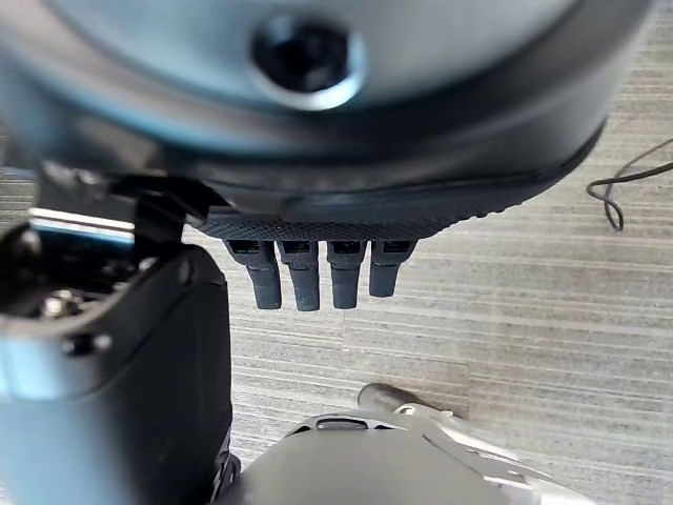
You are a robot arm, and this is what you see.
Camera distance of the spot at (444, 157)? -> 1.9 inches.
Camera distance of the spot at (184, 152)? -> 1.8 inches.
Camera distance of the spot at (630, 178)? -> 21.7 inches.
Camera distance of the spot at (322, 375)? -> 24.8 inches.
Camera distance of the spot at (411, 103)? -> 1.7 inches.
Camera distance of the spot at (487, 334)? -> 22.4 inches.
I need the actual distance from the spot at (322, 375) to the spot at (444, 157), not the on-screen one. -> 24.8 inches.
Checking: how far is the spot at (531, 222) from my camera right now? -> 22.3 inches.
